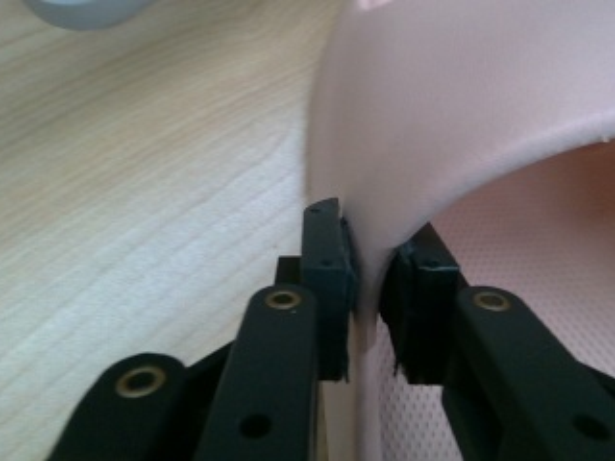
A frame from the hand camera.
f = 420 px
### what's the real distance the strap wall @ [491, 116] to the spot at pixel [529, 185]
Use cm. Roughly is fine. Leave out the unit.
9

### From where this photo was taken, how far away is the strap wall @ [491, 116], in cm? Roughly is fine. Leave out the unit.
8

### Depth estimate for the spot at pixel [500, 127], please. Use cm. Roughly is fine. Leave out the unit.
8

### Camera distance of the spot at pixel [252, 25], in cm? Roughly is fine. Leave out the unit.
16

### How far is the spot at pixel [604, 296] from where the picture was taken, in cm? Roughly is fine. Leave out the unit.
14

